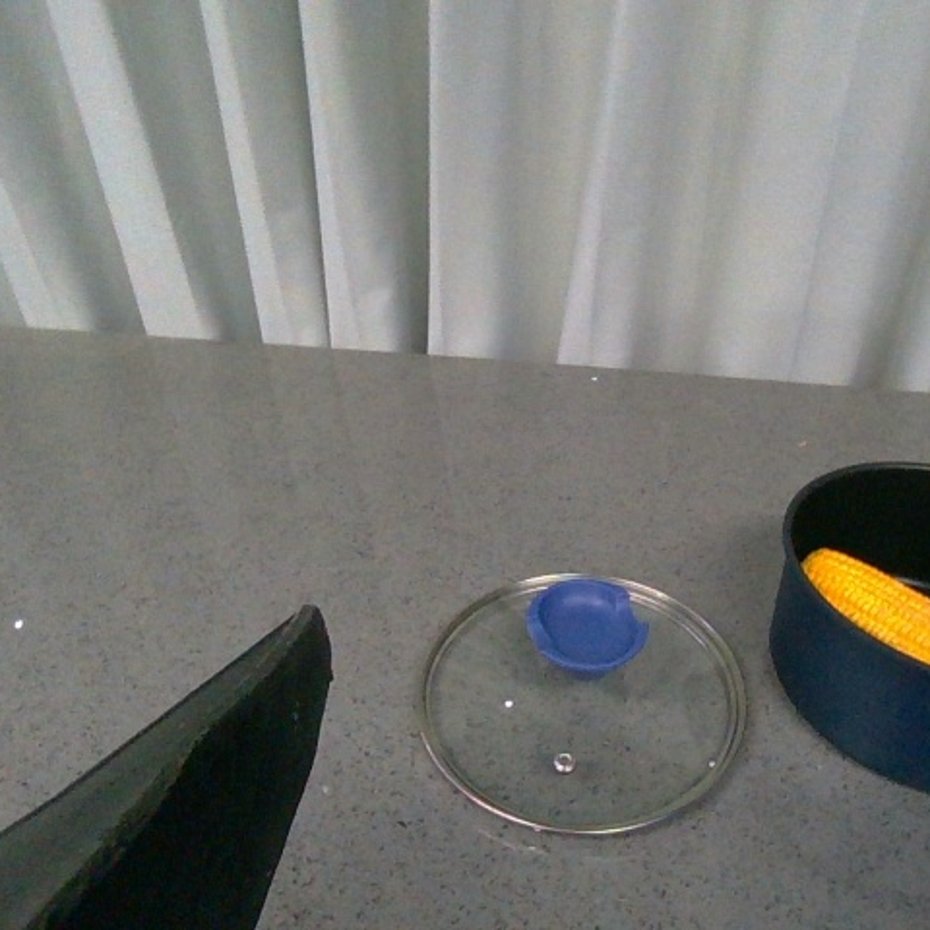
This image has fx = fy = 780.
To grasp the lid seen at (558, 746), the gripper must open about 12 cm.
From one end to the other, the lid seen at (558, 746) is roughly 16 cm.
